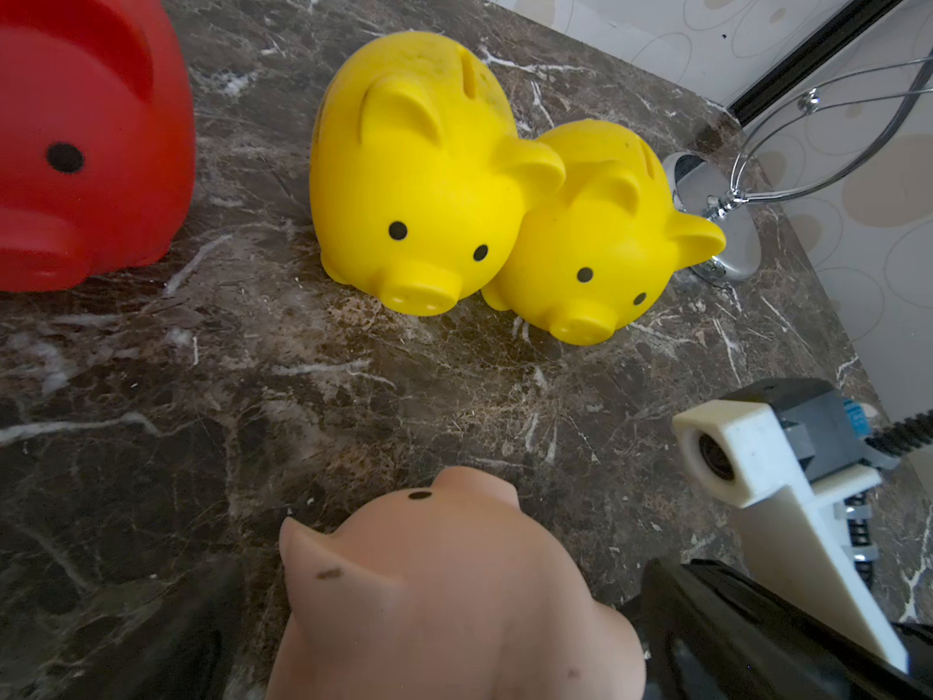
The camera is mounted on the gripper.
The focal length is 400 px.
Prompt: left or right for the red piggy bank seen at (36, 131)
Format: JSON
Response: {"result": "left"}

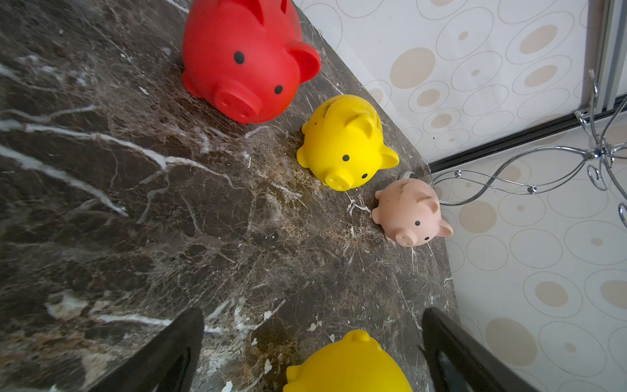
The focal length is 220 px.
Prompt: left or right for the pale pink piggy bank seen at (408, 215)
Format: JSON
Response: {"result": "right"}

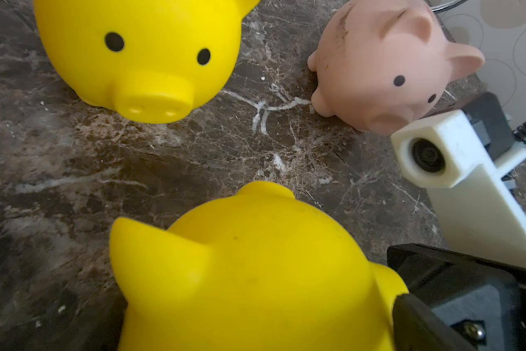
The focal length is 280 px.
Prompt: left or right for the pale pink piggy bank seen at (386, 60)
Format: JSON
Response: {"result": "right"}

